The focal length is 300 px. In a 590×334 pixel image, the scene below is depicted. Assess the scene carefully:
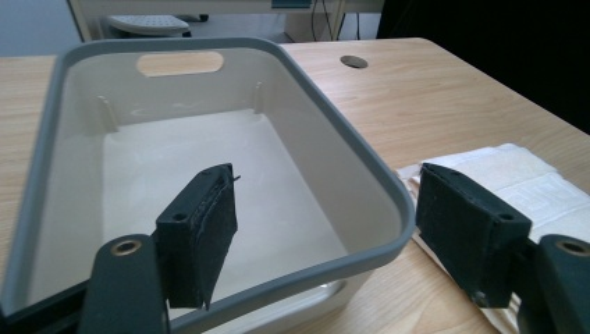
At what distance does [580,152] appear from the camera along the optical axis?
41.1 centimetres

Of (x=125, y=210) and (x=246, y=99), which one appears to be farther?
(x=246, y=99)

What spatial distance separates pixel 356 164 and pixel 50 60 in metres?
0.431

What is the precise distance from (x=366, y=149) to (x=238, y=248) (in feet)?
0.405

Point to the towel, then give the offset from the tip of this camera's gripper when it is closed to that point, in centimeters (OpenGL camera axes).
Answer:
(536,183), offset (22.4, -0.8, -17.7)

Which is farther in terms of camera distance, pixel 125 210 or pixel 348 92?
pixel 348 92

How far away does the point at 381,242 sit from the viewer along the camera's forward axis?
0.197 metres

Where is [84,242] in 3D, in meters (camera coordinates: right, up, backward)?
(-0.134, -0.048, -0.190)

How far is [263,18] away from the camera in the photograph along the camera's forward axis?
2196 millimetres

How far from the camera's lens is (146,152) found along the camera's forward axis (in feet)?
0.970

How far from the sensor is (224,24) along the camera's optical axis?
2.023 meters

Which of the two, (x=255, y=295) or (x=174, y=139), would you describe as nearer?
(x=255, y=295)

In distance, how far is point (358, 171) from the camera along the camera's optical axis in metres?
0.217

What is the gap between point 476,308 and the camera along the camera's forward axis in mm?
229

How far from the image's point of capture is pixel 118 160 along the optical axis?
283mm

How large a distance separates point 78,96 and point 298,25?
187.2 centimetres

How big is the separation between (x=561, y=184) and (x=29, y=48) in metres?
1.534

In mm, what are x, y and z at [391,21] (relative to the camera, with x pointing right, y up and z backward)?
(458, 692, -1428)
